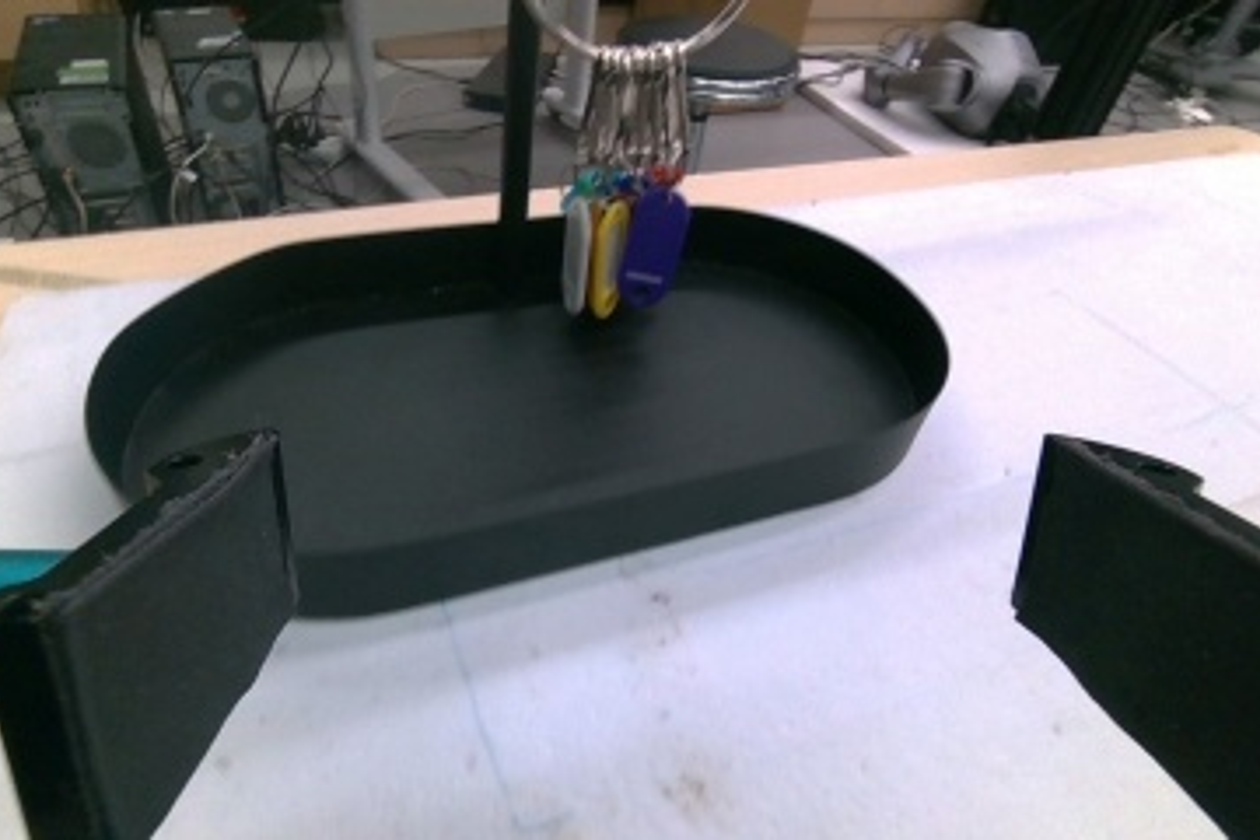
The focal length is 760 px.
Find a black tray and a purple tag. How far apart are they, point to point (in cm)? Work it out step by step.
Black tray: at (523, 442), depth ≈ 26.7 cm
Purple tag: at (663, 211), depth ≈ 28.6 cm
Offset in the image plane ≈ 10.0 cm
Depth offset = 28.6 − 26.7 = 1.9 cm
Straight-line distance = √(offset in the image plane² + depth offset²) = √(10.0² + 1.9²) = 10.2 cm
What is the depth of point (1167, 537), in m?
0.073
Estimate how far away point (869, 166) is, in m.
0.518
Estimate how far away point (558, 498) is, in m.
0.250
